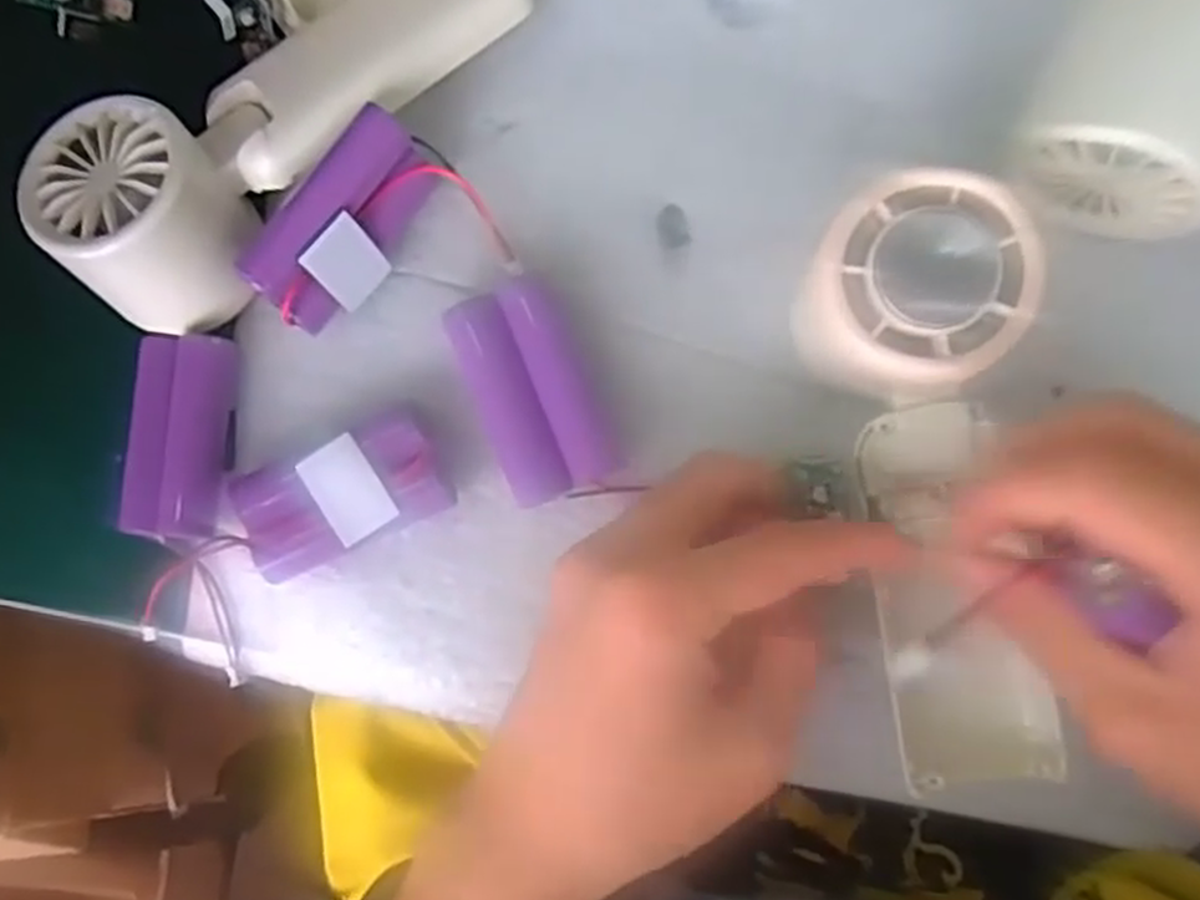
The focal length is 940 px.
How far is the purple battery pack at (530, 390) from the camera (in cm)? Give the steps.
Opposite edges: (504, 282), (586, 490)
Physical size: about 7.0 cm
Size in pixels = sqrt((586 - 504)^2 + (490 - 282)^2) = 224 px
Distance = focal length * physical size / size in pixels = 940 * 7.0 / 224 = 29.4 cm
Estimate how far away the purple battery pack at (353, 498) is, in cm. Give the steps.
Opposite edges: (245, 535), (434, 452)
Physical size: about 6.6 cm
Size in pixels = sqrt((434 - 245)^2 + (535 - 452)^2) = 206 px
Distance = focal length * physical size / size in pixels = 940 * 6.6 / 206 = 30.1 cm
